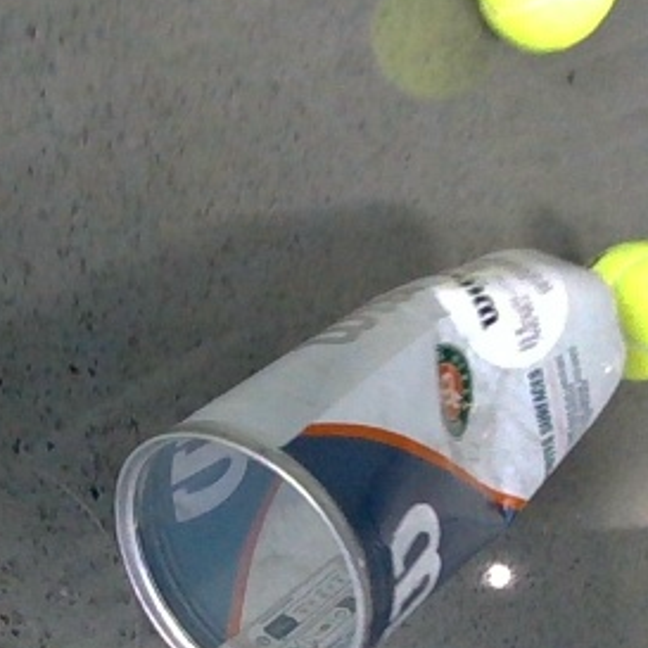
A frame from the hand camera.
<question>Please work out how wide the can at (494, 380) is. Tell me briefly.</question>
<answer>Looks like 7.3 cm.</answer>
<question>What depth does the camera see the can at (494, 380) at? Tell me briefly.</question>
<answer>The can at (494, 380) sits about 27.8 cm away.</answer>
